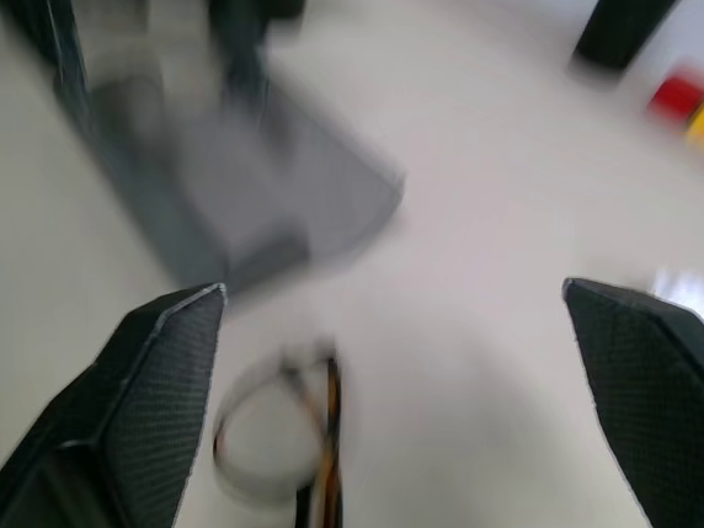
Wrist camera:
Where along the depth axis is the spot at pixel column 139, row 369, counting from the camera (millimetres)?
Approx. 64 mm.
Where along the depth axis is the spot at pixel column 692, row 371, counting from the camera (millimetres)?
Approx. 64 mm.
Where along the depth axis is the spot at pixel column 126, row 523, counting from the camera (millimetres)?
Approx. 61 mm.
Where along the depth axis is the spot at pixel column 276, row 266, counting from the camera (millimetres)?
Approx. 235 mm.
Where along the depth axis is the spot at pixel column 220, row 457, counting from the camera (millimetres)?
Approx. 166 mm.
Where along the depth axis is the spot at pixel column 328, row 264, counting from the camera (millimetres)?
Approx. 244 mm.
